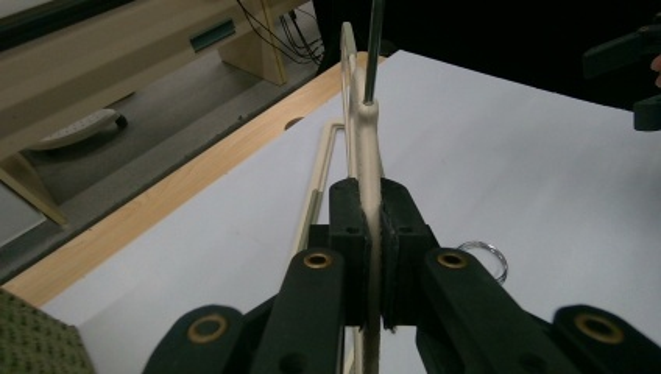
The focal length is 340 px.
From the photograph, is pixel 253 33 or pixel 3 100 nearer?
pixel 3 100

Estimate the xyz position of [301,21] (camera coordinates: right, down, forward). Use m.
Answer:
(-0.166, -0.934, 1.894)

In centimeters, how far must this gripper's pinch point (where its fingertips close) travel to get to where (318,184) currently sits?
30.7

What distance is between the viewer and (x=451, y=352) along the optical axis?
2.58 inches

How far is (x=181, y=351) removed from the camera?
0.170ft

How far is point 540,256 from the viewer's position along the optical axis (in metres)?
0.320

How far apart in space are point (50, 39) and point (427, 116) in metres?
1.226

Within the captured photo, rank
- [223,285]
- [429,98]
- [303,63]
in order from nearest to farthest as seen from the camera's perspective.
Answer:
[223,285]
[429,98]
[303,63]

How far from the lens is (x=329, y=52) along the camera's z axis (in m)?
1.464

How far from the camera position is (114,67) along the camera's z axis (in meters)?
1.216

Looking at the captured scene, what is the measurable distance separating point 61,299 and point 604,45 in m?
0.589

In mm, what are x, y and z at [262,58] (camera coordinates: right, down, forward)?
(-352, -662, 1735)

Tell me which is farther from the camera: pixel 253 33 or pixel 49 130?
pixel 253 33

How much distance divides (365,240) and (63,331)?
1.183 feet

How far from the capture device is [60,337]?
295mm

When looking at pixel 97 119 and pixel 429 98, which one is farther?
pixel 97 119

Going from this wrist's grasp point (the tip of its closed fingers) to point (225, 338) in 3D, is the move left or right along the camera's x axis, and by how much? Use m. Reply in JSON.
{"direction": "left", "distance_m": 0.027}

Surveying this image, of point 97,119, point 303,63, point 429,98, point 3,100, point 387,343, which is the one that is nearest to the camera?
point 387,343

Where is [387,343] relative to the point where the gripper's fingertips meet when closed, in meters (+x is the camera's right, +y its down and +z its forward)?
(0.038, 0.126, 0.174)

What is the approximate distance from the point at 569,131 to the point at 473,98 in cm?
13.1

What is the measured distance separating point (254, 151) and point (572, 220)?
16.17 inches

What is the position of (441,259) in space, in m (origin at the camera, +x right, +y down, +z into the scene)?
(0.024, 0.016, 0.073)

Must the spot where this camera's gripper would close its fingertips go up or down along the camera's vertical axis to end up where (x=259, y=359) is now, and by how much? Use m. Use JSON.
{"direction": "down", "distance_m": 0.017}

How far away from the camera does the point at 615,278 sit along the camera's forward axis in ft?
0.971

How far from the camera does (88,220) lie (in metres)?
1.298

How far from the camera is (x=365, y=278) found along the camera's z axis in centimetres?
8.3

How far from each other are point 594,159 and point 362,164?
1.369 ft
